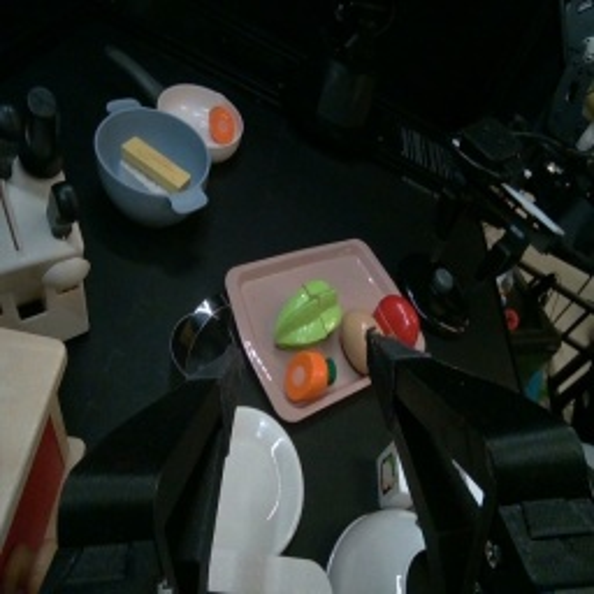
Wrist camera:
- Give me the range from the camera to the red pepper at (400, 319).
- 0.449 metres
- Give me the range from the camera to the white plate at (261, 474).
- 0.335 metres
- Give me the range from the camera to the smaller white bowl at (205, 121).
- 0.596 metres
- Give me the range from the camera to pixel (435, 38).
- 0.740 metres
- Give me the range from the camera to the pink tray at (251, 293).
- 0.455 metres
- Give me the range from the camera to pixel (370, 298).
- 0.521 metres
